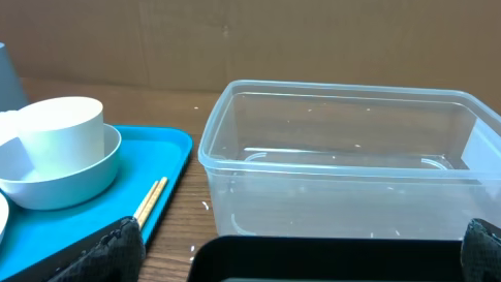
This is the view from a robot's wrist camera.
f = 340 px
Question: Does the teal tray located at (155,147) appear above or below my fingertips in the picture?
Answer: above

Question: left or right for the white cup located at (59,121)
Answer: left

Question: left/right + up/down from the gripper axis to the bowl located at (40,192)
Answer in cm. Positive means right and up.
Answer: -24.3, -12.4

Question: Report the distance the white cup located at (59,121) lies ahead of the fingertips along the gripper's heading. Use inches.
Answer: 9.1

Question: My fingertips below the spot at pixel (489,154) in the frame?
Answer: yes

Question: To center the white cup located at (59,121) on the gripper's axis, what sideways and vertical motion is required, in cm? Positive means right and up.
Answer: -24.8, -7.7

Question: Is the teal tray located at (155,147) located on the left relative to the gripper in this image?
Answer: yes

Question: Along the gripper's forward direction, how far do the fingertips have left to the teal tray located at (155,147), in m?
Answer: 0.317

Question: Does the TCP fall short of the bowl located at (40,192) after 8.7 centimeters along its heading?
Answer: yes

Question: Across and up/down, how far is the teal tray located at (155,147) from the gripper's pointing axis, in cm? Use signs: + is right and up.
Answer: -19.8, -15.7

